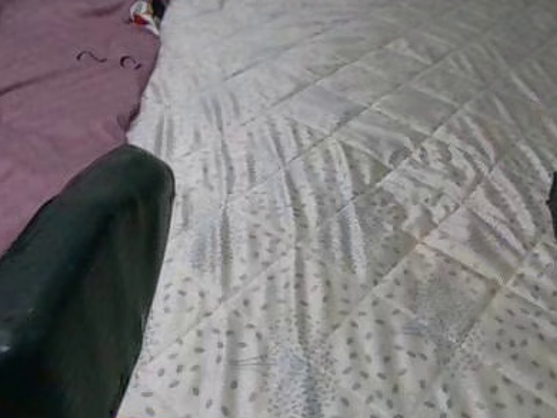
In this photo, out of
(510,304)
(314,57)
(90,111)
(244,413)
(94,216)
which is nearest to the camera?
(94,216)

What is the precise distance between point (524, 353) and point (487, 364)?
0.132 feet

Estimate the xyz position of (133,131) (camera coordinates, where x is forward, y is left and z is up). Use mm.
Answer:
(723, 178, 96)

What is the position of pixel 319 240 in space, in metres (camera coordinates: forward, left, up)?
(0.612, -0.044, -0.032)

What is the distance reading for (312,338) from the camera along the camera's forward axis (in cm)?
52.4

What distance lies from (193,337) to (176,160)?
24.6 cm

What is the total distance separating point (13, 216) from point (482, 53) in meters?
0.773

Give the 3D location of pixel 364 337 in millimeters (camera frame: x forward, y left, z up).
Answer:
(529, -78, -114)

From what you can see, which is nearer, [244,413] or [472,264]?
[244,413]

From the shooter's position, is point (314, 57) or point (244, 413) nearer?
point (244, 413)

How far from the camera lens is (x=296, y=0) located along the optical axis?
1065 millimetres

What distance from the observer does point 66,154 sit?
0.653m

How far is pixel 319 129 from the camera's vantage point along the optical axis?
76.2cm

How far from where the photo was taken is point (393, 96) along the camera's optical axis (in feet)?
2.750

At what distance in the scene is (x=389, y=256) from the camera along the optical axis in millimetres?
605

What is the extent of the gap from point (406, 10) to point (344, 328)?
75.4 cm

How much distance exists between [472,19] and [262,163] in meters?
0.629

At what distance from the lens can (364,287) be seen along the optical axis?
57.2 centimetres

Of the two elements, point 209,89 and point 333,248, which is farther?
point 209,89

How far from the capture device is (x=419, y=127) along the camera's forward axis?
78.3 cm

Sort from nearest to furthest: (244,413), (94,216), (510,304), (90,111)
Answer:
(94,216)
(244,413)
(510,304)
(90,111)

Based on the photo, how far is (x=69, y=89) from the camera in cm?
75.6

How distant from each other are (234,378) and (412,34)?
2.402ft
